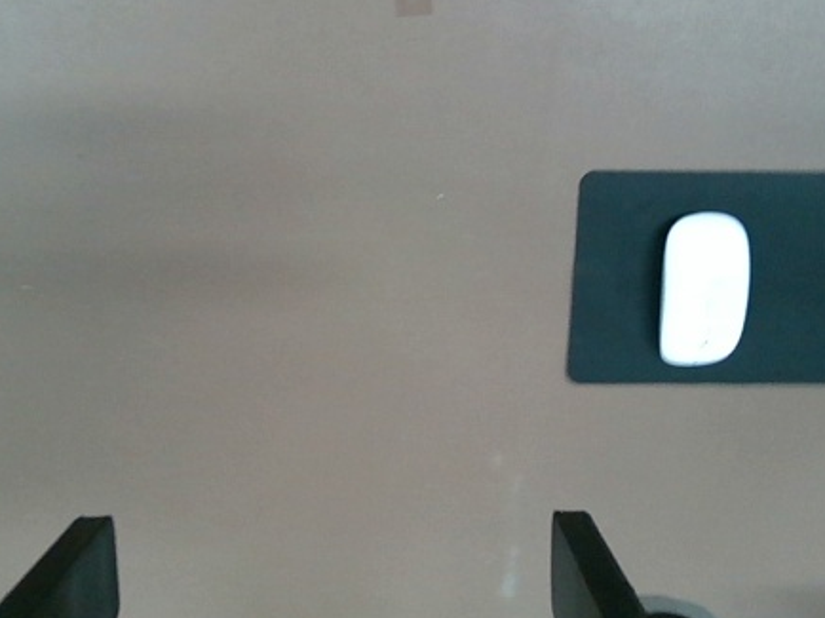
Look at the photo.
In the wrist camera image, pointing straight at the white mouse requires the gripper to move up.
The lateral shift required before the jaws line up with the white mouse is 0.233m to the right.
